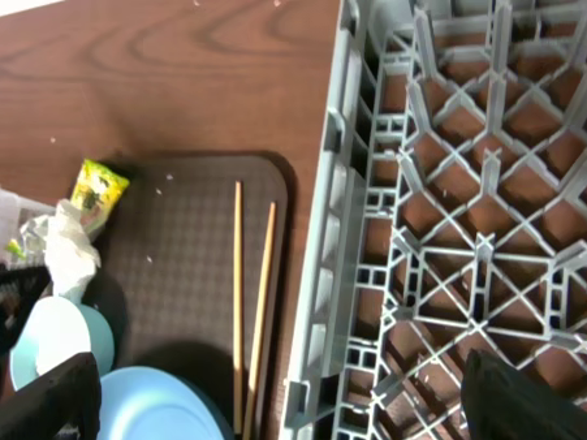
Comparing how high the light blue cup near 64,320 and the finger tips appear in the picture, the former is higher.
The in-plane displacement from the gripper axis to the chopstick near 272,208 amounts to 13 mm left and 76 mm down.
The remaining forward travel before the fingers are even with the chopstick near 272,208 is 306 mm.
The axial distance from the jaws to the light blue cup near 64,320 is 304 mm.
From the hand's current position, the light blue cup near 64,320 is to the left.
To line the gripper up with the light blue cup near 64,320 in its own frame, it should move 242 mm left and 207 mm down.
